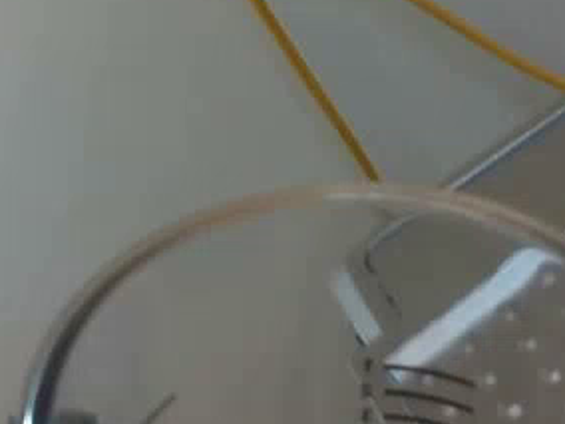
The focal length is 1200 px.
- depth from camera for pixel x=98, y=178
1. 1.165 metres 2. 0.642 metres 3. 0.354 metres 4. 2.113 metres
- 1.
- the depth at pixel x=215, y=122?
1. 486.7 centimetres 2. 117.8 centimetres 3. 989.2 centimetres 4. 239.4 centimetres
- 2.
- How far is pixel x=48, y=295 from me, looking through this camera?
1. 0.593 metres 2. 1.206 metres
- 2.
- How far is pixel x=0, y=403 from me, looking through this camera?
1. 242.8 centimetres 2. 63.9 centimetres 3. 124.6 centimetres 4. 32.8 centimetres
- 3.
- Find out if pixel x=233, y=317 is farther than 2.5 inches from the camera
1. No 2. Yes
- 2.
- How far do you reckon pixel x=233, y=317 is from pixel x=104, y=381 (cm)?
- 1.6 centimetres
